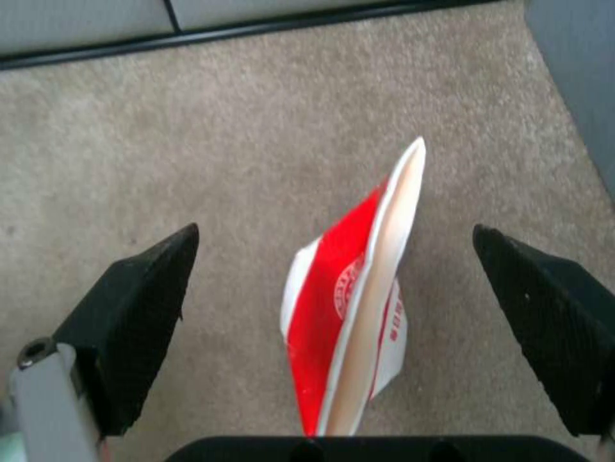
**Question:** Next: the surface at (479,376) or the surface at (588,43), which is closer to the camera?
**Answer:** The surface at (479,376)

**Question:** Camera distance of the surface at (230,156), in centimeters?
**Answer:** 30.2 centimetres

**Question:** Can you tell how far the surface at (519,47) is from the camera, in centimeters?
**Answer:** 33.3 centimetres

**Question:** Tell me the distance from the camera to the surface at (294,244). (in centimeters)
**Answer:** 26.8 centimetres

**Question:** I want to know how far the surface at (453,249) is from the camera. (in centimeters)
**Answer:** 26.0 centimetres

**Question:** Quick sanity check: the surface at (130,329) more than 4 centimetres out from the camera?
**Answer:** Yep

